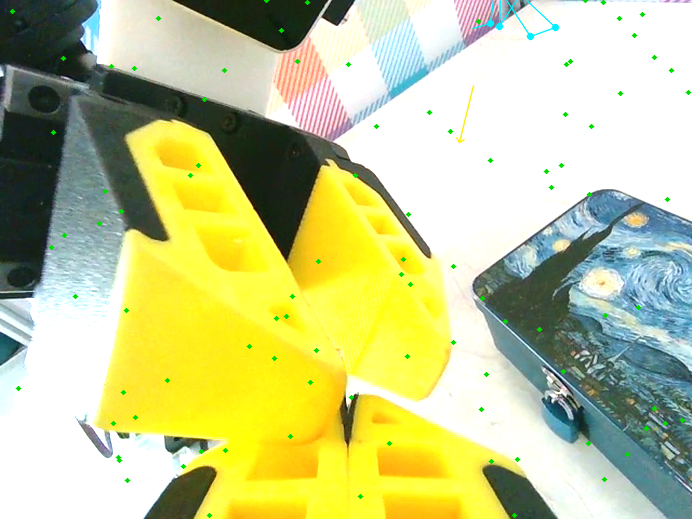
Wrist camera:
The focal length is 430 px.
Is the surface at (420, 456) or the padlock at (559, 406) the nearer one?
It's the surface at (420, 456).
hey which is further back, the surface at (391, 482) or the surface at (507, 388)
It's the surface at (507, 388).
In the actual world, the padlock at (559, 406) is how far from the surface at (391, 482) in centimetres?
roughly 24.8 cm
